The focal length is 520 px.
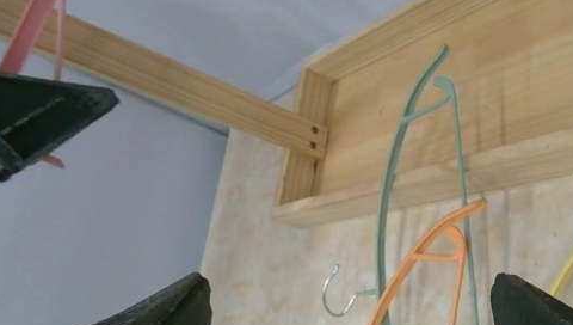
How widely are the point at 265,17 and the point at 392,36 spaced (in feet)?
0.766

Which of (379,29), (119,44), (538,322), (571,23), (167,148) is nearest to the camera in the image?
(538,322)

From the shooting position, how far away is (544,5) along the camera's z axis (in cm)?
48.7

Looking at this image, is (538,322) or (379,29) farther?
(379,29)

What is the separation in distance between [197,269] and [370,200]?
20.42 inches

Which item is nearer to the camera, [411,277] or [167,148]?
[411,277]

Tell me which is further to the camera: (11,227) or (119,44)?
(11,227)

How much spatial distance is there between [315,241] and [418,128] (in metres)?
0.203

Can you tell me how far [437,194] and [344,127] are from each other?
0.232 metres

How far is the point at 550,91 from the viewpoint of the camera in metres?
0.443

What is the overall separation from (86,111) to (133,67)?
0.664 ft

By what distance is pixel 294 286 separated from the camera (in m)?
0.675

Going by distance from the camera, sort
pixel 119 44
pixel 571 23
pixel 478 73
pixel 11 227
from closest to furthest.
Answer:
pixel 571 23 < pixel 478 73 < pixel 119 44 < pixel 11 227

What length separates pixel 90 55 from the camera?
56.5 cm

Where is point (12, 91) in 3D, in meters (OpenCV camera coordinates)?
(-0.178, -0.045, 0.377)

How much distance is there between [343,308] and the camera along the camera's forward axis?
576 mm

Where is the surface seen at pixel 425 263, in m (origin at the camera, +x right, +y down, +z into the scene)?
(0.139, 0.101, 0.498)

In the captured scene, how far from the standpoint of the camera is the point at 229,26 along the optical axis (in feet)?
2.761

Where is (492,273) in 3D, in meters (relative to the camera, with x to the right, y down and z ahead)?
(0.182, 0.097, 0.429)

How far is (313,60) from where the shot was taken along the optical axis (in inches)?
29.25

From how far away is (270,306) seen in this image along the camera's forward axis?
70.4 centimetres

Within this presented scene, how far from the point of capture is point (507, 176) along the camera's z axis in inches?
16.62

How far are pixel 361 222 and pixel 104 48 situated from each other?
331 millimetres
